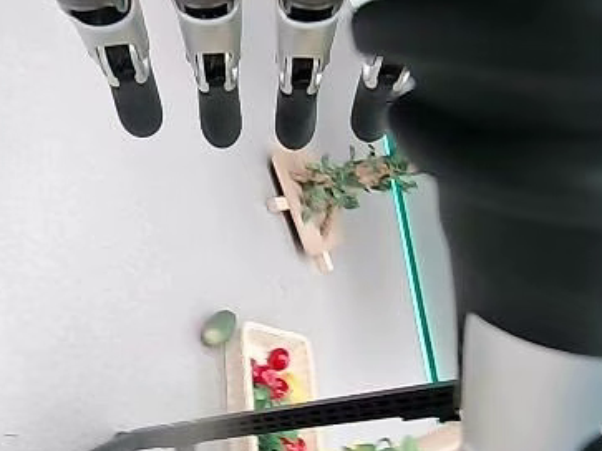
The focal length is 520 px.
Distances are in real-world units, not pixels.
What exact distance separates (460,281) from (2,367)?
28.30 inches

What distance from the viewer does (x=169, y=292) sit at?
2.908 ft

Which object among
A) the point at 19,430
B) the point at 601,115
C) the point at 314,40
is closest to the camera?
the point at 601,115

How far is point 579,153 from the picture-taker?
5.4 centimetres

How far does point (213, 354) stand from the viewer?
2.994 feet

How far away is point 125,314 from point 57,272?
122 millimetres

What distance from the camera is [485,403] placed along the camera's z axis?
0.08 metres

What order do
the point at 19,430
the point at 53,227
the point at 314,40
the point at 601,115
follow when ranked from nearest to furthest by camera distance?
1. the point at 601,115
2. the point at 314,40
3. the point at 19,430
4. the point at 53,227

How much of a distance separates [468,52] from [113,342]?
2.621 feet

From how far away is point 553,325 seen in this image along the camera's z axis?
0.208 ft

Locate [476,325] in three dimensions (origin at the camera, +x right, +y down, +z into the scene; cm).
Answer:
(2.4, 1.4, 7.2)

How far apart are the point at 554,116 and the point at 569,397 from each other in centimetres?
3.6

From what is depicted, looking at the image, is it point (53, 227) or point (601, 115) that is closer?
point (601, 115)

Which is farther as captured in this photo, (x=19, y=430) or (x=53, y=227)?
(x=53, y=227)

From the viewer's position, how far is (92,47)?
141mm

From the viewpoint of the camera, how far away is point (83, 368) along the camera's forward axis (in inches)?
28.30

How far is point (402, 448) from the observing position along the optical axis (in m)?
0.35

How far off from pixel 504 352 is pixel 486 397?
10mm

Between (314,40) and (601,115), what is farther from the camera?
(314,40)

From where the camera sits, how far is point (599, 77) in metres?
0.05

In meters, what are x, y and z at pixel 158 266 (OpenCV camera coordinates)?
(-0.248, 0.071, 0.887)

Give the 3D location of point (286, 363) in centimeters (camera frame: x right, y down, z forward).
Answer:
(-2.9, 26.9, 97.9)
